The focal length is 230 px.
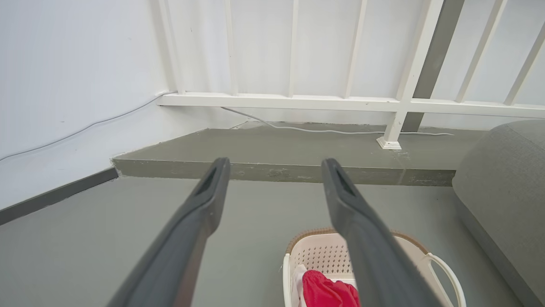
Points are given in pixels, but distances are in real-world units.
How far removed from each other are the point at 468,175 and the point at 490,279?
0.819 feet

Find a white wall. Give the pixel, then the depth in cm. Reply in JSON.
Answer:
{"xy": [35, 84], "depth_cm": 56.7}

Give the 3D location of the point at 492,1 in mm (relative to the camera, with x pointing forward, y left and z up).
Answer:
(756, -751, 521)

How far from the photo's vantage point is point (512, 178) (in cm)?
47.4

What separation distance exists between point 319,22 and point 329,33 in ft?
0.157

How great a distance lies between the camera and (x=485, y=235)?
1.787 ft

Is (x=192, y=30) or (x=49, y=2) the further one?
(x=192, y=30)

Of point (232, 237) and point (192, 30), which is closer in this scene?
point (232, 237)

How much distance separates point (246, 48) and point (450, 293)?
84.9 centimetres

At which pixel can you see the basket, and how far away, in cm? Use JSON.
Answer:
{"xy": [324, 255], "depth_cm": 51.2}

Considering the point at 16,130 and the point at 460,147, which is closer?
the point at 16,130

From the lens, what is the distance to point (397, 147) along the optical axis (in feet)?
2.863

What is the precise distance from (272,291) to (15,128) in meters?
0.789

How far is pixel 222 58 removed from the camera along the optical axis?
83.1cm

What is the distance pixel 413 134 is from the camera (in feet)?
3.193

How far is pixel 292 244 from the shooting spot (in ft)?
1.487

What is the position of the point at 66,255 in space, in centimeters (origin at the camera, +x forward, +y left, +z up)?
(56.3, 52.9, -26.2)

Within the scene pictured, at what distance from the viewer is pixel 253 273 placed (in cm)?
54.9

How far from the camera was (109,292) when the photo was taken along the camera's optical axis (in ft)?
1.628
